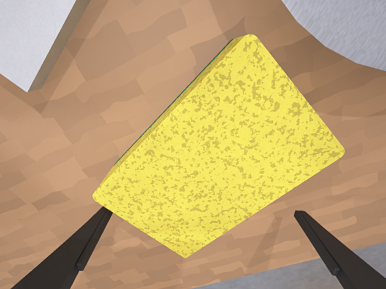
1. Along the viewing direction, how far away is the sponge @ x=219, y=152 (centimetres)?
about 7.8 centimetres
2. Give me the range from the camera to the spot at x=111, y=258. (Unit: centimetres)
about 15.8 centimetres
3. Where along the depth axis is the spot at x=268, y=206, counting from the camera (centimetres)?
about 13.1 centimetres
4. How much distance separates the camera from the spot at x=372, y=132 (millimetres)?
about 106 millimetres
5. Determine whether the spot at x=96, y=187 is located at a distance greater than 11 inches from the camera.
no
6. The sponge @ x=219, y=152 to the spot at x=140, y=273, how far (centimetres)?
about 14.9 centimetres
